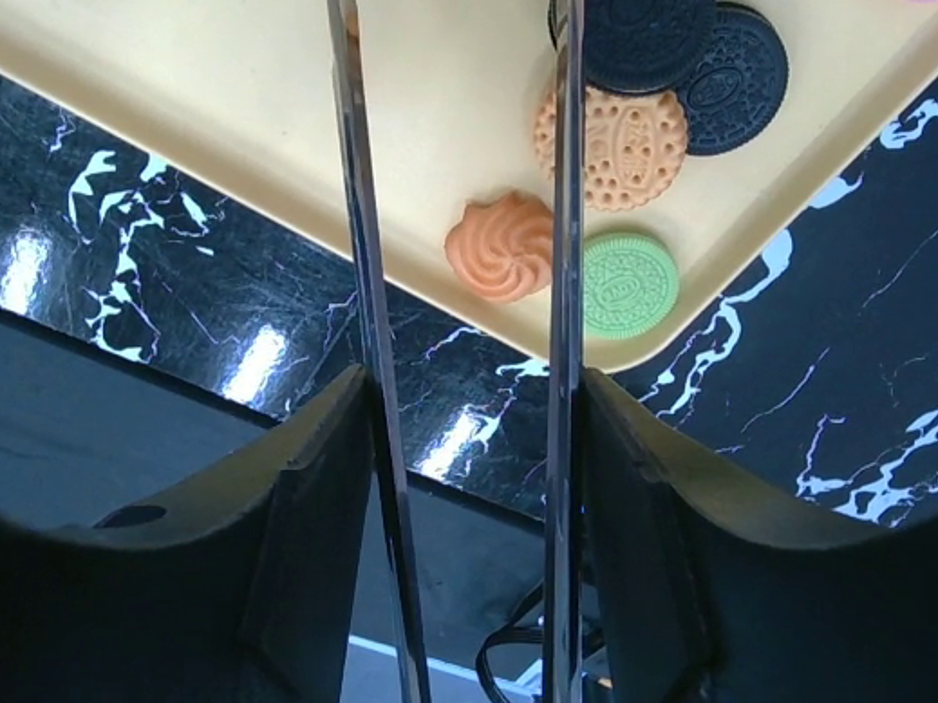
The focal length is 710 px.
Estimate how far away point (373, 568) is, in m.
0.354
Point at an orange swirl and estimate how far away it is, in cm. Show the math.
Pixel: (499, 250)
Edges: (498, 199), (498, 302)
Span in the image = 302 - 199 = 103 px
Physical span ~ 3.8 cm
Depth = focal length * physical span / span in the image = 710 * 3.8 / 103 = 26.2 cm
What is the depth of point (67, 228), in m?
0.252
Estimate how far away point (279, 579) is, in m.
0.079
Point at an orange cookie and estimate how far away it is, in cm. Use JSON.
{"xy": [637, 132], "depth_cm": 21.4}
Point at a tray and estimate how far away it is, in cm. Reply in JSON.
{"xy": [161, 9], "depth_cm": 21.0}
